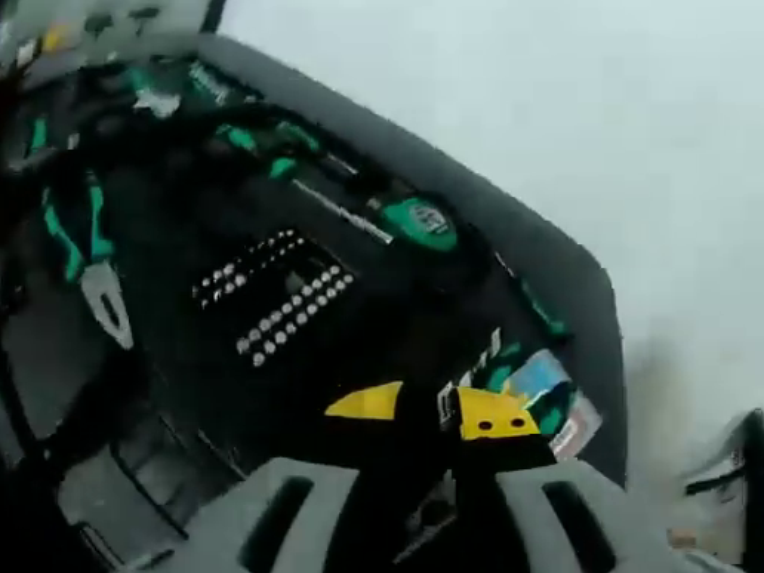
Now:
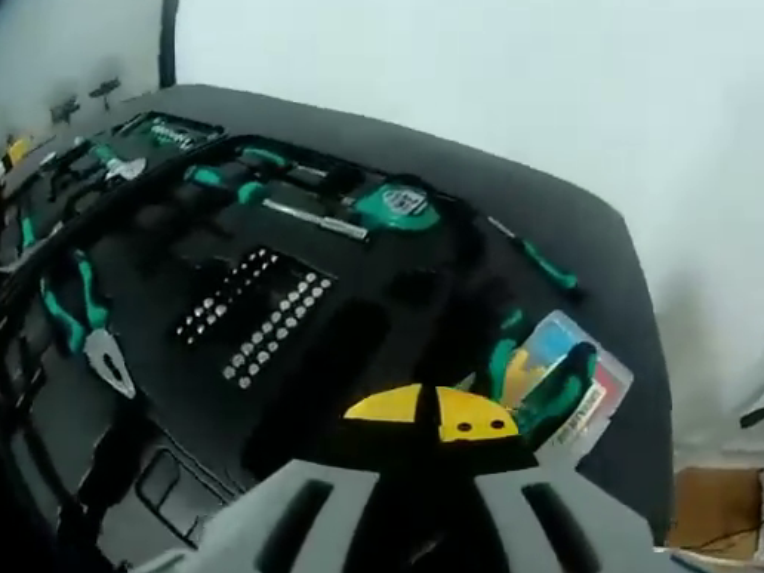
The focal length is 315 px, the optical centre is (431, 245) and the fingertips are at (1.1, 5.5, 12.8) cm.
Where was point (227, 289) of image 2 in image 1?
[250, 260]
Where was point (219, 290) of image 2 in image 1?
[241, 259]
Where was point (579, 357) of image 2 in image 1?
[562, 393]
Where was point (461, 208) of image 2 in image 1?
[477, 237]
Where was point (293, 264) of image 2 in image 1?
[319, 252]
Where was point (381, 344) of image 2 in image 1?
[393, 349]
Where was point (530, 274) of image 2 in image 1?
[523, 312]
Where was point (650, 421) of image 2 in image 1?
[612, 465]
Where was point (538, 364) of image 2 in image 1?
[523, 393]
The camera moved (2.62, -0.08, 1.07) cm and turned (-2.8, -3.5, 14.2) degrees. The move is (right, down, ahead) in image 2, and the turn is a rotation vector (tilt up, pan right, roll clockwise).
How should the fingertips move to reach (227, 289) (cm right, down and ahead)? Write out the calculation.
Same point in image 1: (250, 260)
Lens distortion: too large to triangulate
Estimated depth ≈ 14.1 cm
Right of the camera ≈ -10.9 cm
Down from the camera ≈ 2.4 cm
Offset = (right, down, depth) − fingertips = (-10.9, 2.4, 14.1) − (1.1, 5.5, 12.8) = (-12.0, -3.1, 1.3) cm
Between the fingers? no
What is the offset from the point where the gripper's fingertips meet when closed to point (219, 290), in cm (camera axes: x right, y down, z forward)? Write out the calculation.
Same point in image 1: (241, 259)
Lens distortion: too large to triangulate
Estimated depth ≈ 13.9 cm
Right of the camera ≈ -11.3 cm
Down from the camera ≈ 2.4 cm
Offset = (right, down, depth) − fingertips = (-11.3, 2.4, 13.9) − (1.1, 5.5, 12.8) = (-12.4, -3.1, 1.1) cm
Between the fingers? no
